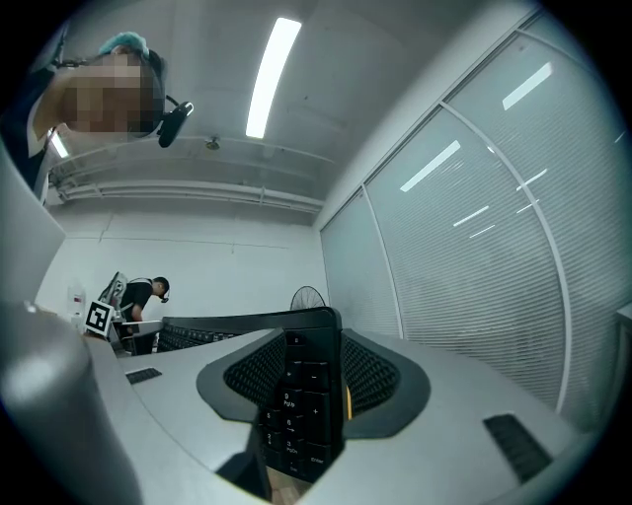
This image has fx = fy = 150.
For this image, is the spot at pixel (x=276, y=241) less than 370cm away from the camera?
yes
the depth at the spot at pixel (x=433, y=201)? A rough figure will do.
roughly 48cm
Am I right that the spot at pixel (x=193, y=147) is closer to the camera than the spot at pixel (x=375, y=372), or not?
no
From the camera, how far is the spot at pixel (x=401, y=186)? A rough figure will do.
roughly 58cm
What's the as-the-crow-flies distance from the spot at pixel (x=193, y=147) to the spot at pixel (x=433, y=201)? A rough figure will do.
roughly 241cm
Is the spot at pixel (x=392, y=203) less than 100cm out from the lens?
yes
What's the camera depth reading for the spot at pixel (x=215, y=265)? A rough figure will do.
roughly 138cm
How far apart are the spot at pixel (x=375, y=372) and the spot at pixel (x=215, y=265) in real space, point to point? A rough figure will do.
roughly 170cm
